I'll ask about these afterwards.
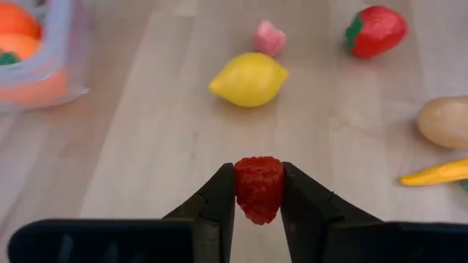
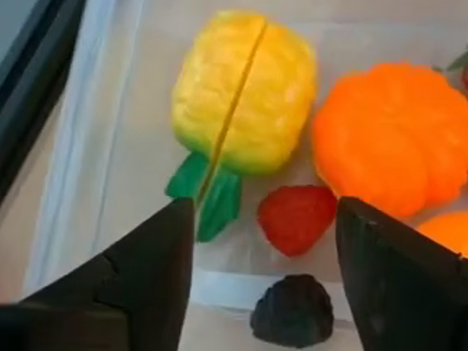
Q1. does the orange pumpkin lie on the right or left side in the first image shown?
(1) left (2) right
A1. 1

